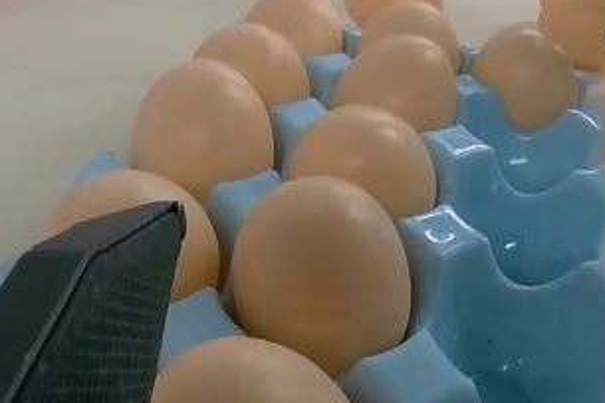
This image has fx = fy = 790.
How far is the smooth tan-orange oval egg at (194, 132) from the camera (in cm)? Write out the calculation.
Real size: about 3.4 cm
Edge pixels: (133, 164), (258, 99)
Size in pixels = sqrt((258 - 133)^2 + (164 - 99)^2) = 141 px
Distance from the camera = focal length * real size / size in pixels = 790 * 3.4 / 141 = 19.0 cm
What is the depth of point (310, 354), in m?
0.140
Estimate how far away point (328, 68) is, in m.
0.243
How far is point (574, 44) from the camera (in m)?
0.343
